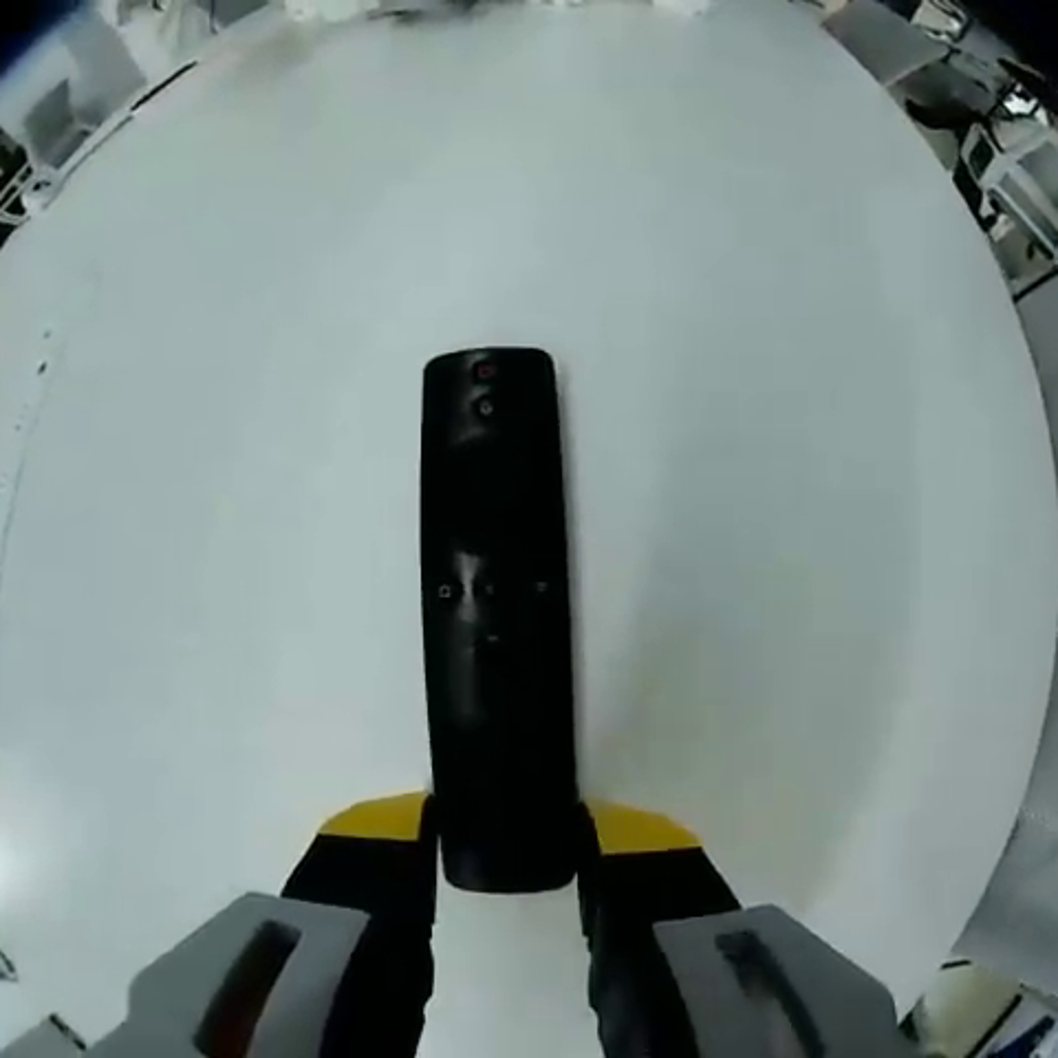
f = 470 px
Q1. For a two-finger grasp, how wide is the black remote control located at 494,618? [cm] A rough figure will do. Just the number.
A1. 4

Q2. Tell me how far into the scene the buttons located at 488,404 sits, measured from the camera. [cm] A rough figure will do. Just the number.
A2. 11

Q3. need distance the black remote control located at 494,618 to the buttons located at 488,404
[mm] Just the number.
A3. 52

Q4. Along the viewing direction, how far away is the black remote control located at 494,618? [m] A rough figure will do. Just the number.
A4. 0.11

